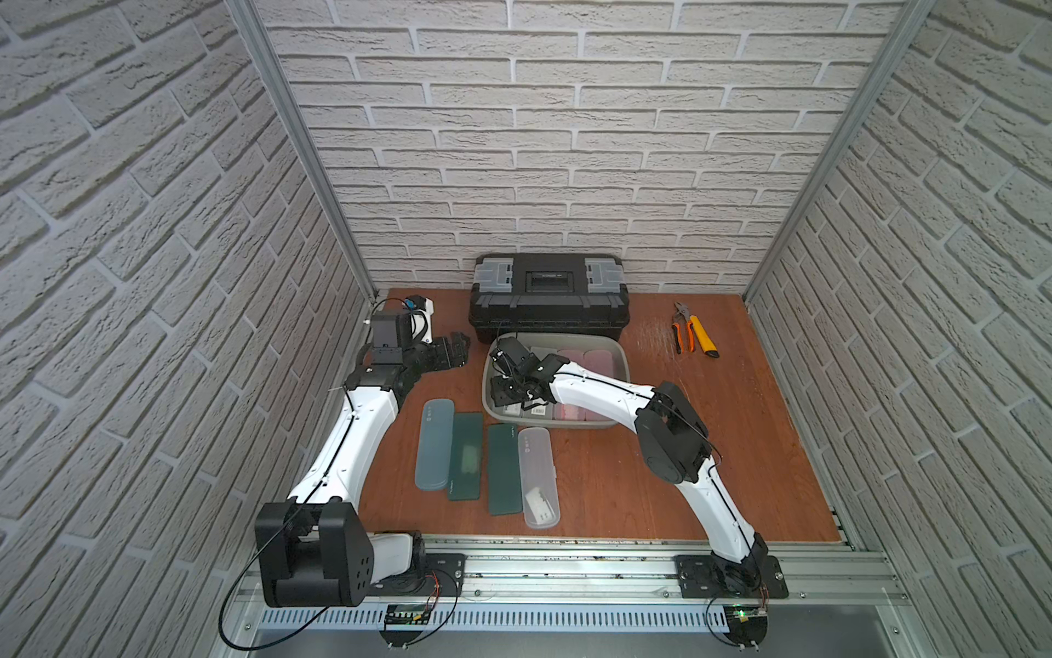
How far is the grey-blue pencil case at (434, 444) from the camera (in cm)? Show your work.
Actual size ≈ 21.9 cm
Opposite edges: (433, 491), (436, 398)
Size in the image = sqrt((436 - 433)^2 + (491 - 398)^2) = 93 px
Focal length ≈ 400 px
Depth = focal length * actual size / size in the image = 400 * 21.9 / 93 = 94.2 cm
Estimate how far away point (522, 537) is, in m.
0.81
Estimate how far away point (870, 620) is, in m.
0.73
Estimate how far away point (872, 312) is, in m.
0.81
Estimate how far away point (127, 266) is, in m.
0.52
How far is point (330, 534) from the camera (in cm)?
40.0
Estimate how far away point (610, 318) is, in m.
1.01
